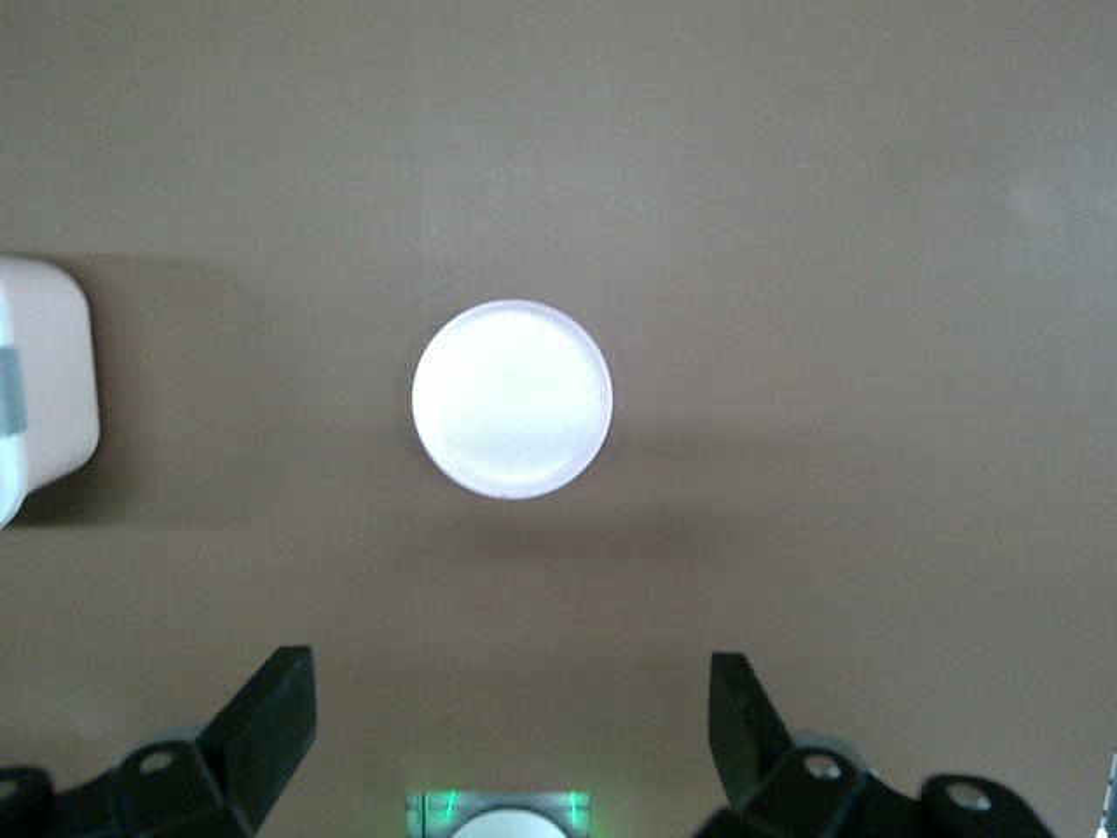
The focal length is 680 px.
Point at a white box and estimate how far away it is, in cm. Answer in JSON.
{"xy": [47, 384], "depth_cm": 54.5}
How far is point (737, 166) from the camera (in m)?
0.61
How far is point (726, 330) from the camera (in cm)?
64.0
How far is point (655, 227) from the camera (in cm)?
62.2
